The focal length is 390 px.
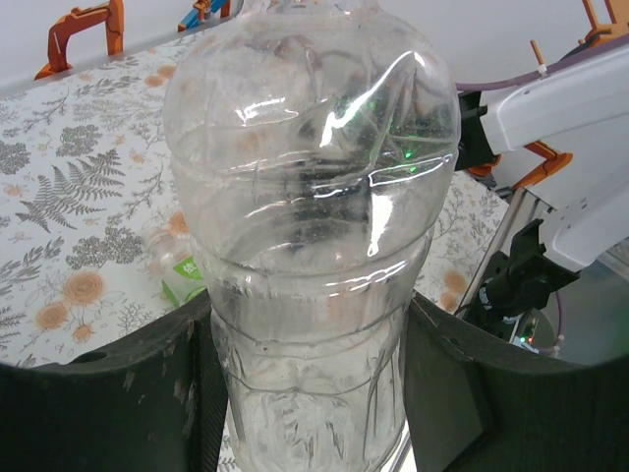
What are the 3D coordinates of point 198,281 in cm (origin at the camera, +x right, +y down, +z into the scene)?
(-12.3, 4.9, 41.9)

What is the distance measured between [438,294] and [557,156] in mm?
380

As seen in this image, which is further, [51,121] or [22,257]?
[51,121]

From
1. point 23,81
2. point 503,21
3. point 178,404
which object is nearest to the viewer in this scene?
point 178,404

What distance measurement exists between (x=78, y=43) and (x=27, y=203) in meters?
0.33

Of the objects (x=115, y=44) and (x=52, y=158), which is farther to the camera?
(x=115, y=44)

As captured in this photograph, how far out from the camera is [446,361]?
80 millimetres

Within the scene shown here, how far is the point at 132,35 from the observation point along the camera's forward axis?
716 millimetres

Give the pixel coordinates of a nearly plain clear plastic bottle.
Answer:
(314, 246)

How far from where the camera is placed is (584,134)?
66.4cm

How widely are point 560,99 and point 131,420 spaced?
1.328 ft

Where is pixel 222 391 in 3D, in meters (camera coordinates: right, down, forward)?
(-0.028, 0.049, 0.121)

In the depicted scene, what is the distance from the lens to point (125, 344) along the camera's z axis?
0.09 meters

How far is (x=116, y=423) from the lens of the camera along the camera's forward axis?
61mm

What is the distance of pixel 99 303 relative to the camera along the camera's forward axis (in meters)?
0.43

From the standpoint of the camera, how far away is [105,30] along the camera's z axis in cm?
66.6

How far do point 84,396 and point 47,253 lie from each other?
48.4 centimetres

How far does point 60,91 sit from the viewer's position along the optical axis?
0.59 meters
